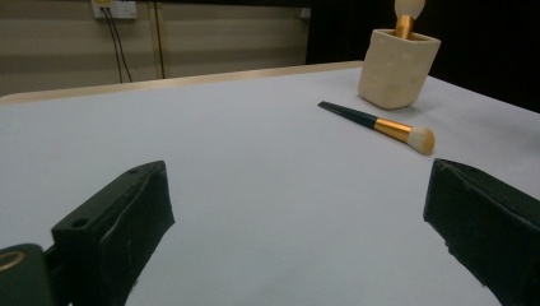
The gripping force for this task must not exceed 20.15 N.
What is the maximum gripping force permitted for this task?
The maximum permitted gripping force is 20.15 N.
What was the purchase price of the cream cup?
Cannot be determined from the photo
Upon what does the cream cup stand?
On the white tabletop
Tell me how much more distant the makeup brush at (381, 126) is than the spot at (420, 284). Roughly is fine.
0.18 metres.
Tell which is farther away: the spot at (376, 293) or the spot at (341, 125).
The spot at (341, 125).
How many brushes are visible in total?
Two brushes are visible.
